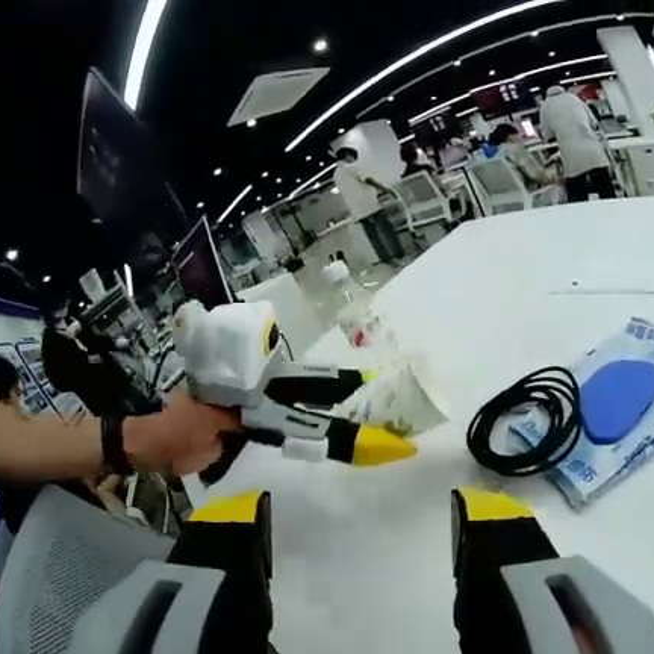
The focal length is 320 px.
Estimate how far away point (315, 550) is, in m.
0.260
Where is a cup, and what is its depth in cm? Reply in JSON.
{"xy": [403, 401], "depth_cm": 22.5}
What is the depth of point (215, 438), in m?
0.241
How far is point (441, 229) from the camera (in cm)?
283.6
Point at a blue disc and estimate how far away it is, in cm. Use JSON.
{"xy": [621, 389], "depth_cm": 21.9}
